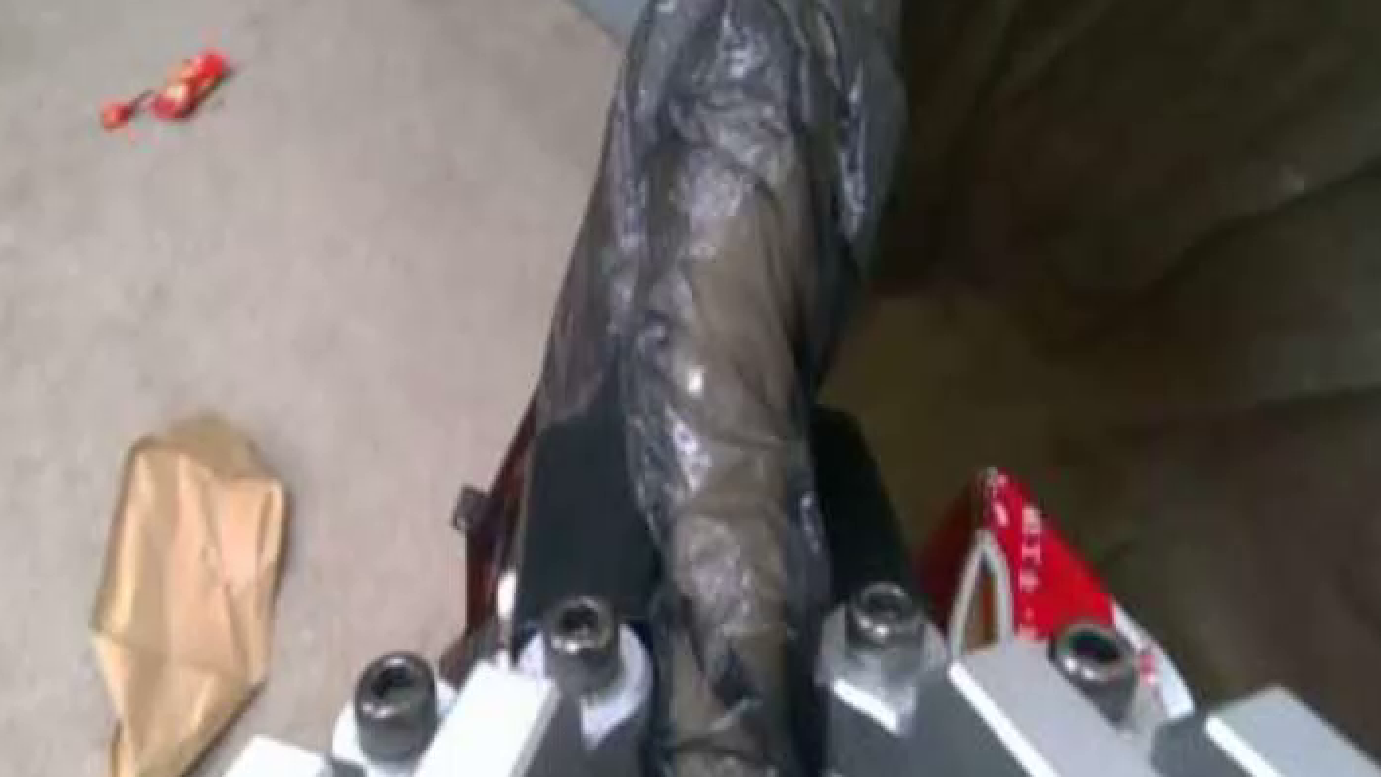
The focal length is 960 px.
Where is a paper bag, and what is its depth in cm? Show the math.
Pixel: (197, 546)
Opposite edges: (95, 607), (269, 630)
Span in pixels = √((269 − 95)² + (630 − 607)²) = 176 px
Real span ≈ 11.6 cm
Depth = focal length × real span / span in pixels = 960 × 11.6 / 176 = 63.3 cm
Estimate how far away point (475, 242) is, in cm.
78.9
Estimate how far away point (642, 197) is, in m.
0.139
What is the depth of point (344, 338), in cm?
74.5
